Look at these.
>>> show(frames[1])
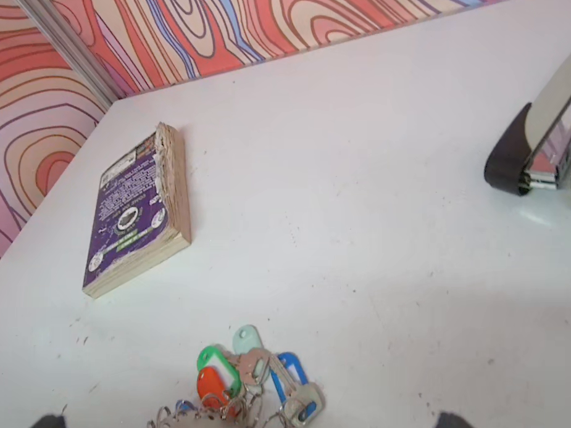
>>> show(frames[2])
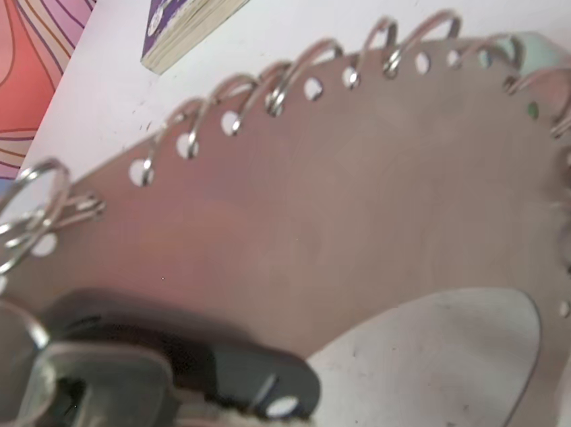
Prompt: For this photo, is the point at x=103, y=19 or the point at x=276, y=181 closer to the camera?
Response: the point at x=276, y=181

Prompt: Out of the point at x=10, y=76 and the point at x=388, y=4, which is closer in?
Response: the point at x=388, y=4

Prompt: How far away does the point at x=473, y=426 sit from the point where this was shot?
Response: 14.3 centimeters

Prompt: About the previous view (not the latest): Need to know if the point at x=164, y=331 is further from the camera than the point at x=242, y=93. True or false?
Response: false

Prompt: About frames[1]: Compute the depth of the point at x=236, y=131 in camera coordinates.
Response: 51.7 centimeters

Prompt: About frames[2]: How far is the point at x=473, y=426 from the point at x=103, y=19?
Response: 54.1 centimeters

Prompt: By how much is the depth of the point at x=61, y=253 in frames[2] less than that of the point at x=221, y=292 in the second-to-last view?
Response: 30.6 centimeters

